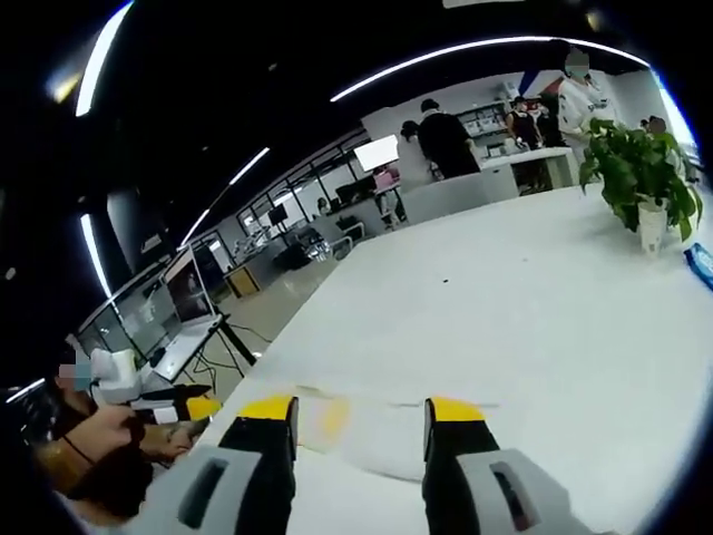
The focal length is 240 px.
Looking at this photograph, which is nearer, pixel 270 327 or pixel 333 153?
pixel 270 327

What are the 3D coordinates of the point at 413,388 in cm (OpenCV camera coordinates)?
(8.2, 15.3, 31.4)

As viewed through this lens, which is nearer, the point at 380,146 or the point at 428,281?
the point at 428,281

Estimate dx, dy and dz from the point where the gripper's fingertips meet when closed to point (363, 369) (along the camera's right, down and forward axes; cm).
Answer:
(-0.1, 9.6, 27.0)

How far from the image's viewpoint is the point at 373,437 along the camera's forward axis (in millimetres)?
267

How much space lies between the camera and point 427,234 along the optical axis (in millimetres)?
838

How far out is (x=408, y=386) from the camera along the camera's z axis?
322mm

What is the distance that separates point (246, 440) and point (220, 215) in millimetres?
6333

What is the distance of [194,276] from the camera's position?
1.894 ft

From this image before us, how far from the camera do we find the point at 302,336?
60.5 centimetres

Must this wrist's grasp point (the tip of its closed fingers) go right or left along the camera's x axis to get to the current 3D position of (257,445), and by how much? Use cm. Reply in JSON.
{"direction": "left", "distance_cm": 4.6}

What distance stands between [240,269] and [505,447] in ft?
15.332

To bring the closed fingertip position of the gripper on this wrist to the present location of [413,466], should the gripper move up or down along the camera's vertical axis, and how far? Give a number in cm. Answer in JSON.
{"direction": "down", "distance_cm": 15.7}

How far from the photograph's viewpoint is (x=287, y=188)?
4930 mm

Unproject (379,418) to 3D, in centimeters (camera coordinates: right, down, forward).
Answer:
(3.0, 19.0, 29.2)

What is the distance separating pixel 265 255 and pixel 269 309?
1.766 metres

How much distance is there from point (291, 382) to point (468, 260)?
0.507 metres

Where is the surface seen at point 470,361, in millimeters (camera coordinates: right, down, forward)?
(165, 114, 303)

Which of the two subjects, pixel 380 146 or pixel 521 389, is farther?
pixel 380 146

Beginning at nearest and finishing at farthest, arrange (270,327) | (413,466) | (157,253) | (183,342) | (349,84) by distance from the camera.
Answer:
(413,466), (183,342), (270,327), (349,84), (157,253)

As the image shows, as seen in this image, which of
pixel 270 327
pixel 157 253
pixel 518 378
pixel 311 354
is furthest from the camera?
pixel 157 253

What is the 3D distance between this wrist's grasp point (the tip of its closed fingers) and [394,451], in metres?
0.190

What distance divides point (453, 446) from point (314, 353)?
0.476 metres

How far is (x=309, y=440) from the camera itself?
0.980ft

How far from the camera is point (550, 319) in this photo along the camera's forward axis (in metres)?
0.274

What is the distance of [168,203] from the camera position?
3.094 metres

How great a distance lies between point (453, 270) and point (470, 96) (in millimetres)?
4748
